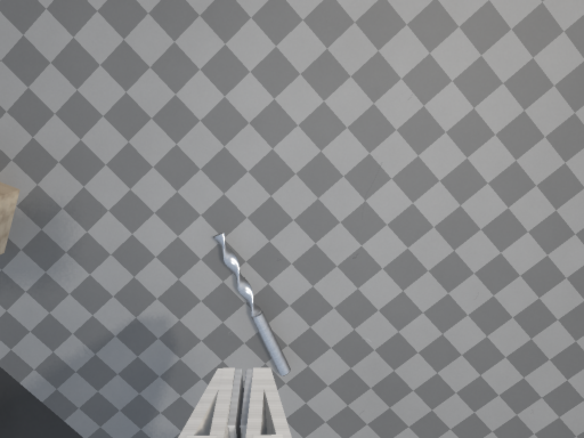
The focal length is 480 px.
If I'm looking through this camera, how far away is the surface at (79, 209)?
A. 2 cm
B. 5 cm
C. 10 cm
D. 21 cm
D. 21 cm
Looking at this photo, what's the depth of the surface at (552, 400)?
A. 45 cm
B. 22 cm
B. 22 cm
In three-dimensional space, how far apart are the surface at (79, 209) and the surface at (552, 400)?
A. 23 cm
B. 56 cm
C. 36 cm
A. 23 cm
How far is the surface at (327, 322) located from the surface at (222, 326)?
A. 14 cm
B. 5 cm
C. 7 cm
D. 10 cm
B. 5 cm
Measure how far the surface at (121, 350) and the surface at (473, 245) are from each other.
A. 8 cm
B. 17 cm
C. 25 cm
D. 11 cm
B. 17 cm
